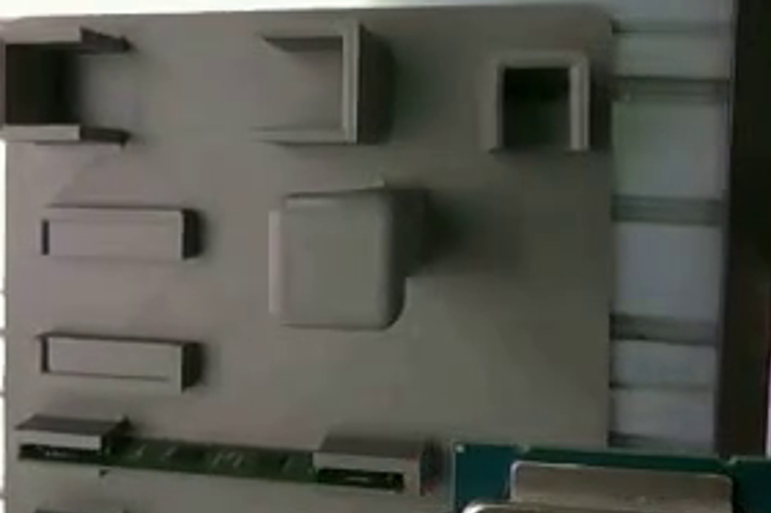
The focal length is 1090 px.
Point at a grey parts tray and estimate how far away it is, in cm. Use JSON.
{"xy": [308, 240], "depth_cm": 23.9}
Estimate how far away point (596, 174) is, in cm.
35.7
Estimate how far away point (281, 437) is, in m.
0.38
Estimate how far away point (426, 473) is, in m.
0.36
